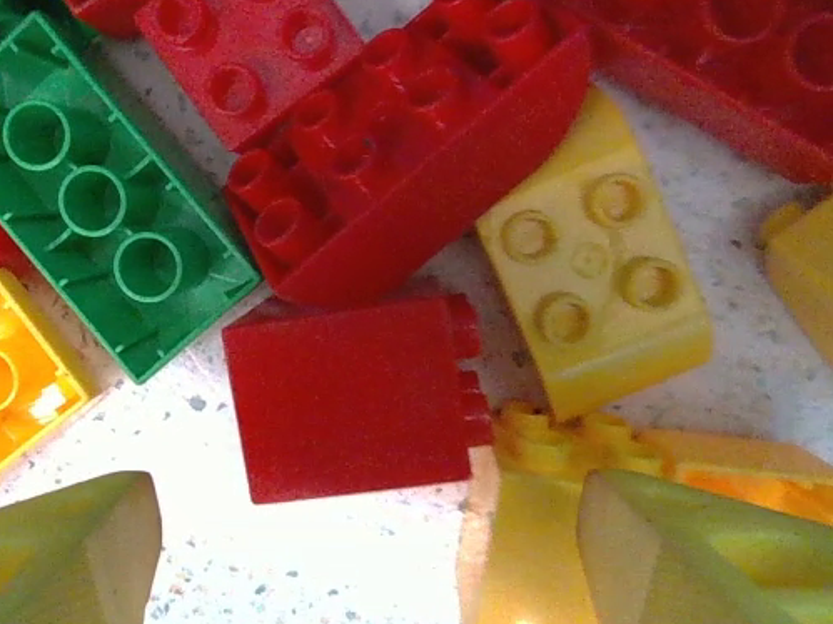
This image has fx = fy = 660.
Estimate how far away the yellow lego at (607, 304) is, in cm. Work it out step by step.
Real size: about 4.5 cm
Edge pixels: (547, 162), (642, 386)
Apparent size = sqrt((642 - 547)^2 + (386 - 162)^2) = 243 px
Depth = focal length * real size / apparent size = 660 * 4.5 / 243 = 12.2 cm
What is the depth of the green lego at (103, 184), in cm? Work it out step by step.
Real size: about 3.4 cm
Edge pixels: (26, 251), (164, 133)
Apparent size = sqrt((164 - 26)^2 + (251 - 133)^2) = 182 px
Depth = focal length * real size / apparent size = 660 * 3.4 / 182 = 12.3 cm
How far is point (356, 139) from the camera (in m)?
0.104
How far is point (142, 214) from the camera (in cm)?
12.6
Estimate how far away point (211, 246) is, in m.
0.131
